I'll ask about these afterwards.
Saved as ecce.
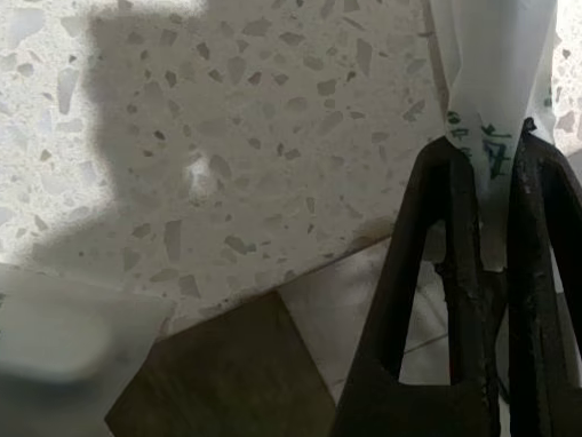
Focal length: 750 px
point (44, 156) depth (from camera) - 13.9 cm
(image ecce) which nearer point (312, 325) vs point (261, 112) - point (261, 112)
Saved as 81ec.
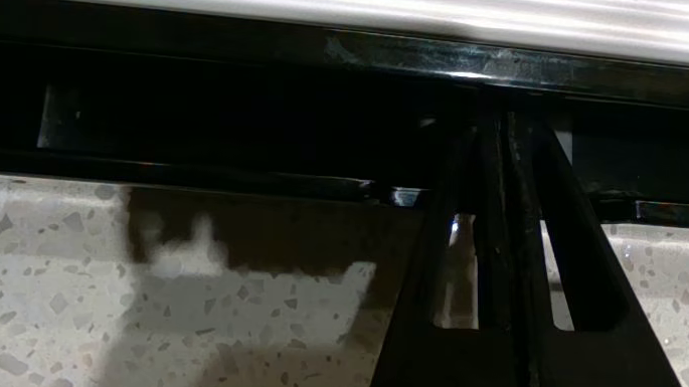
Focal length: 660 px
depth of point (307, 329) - 16.3 cm
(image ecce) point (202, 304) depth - 14.3 cm
